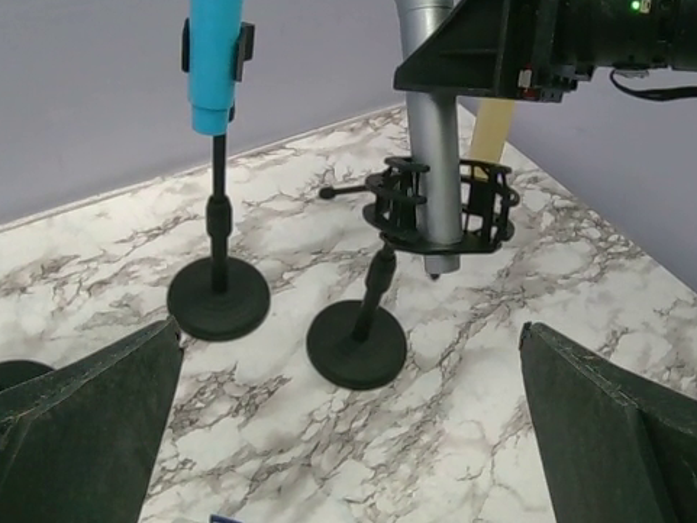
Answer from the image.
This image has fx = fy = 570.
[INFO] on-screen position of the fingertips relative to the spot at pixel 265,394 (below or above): above
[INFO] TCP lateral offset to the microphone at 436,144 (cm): 5 right
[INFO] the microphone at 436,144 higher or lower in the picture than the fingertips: higher
